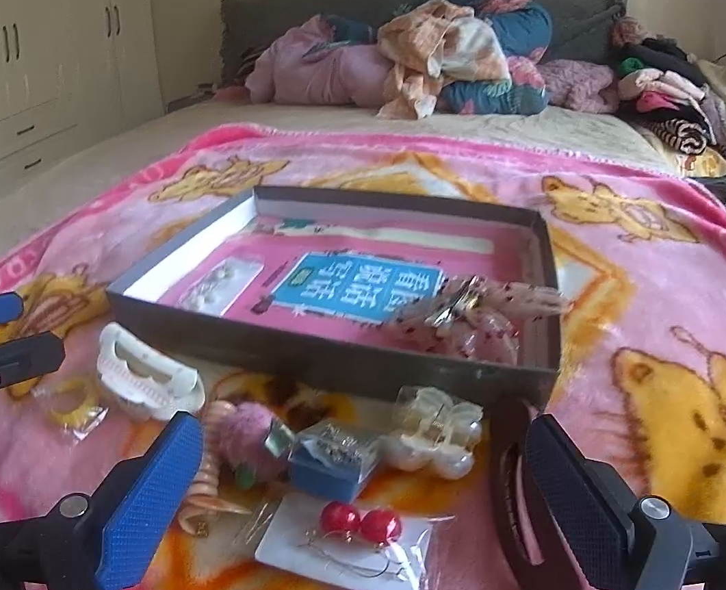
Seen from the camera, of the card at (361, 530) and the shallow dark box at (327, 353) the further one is the shallow dark box.
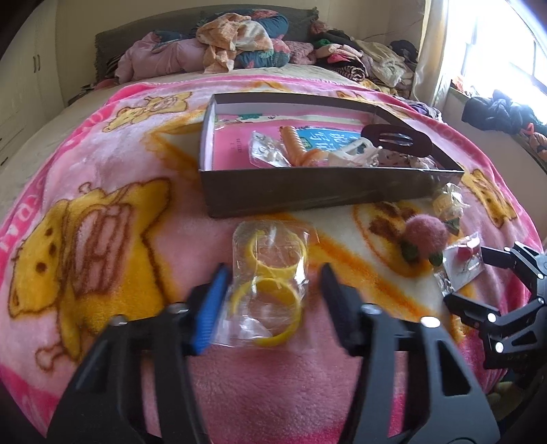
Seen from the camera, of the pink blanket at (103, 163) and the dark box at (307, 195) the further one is the pink blanket.
